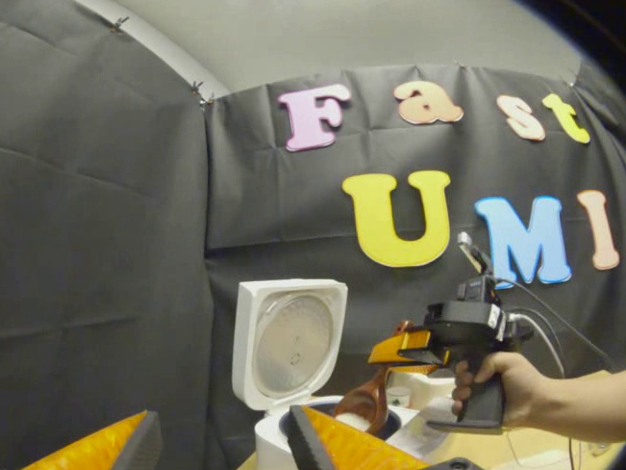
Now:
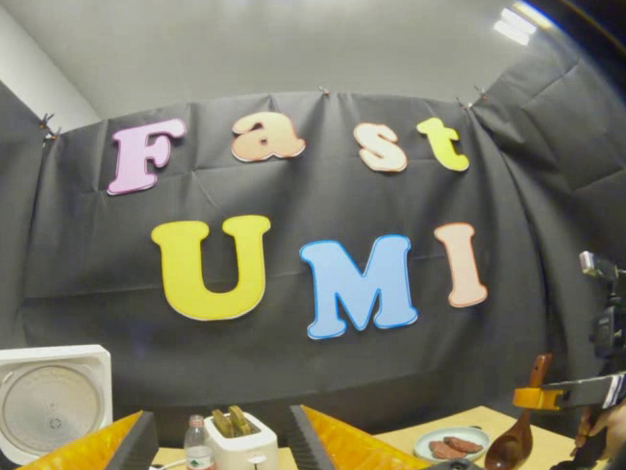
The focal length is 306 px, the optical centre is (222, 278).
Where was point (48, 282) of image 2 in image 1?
[236, 234]
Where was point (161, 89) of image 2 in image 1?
[286, 57]
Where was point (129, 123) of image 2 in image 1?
[290, 88]
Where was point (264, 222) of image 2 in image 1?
[444, 177]
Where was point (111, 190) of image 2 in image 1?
[290, 146]
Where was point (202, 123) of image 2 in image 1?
[362, 89]
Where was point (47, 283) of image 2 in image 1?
[235, 235]
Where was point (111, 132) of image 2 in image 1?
[273, 95]
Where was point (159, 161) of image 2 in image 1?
[333, 121]
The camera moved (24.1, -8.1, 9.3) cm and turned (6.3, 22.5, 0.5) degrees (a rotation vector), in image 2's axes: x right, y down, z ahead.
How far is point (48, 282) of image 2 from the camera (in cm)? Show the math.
Match in image 1: (236, 234)
Lens distortion: too large to triangulate
Depth ≈ 99.3 cm
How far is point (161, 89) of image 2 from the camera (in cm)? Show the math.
Match in image 1: (286, 57)
Lens distortion: too large to triangulate
Depth ≈ 226.8 cm
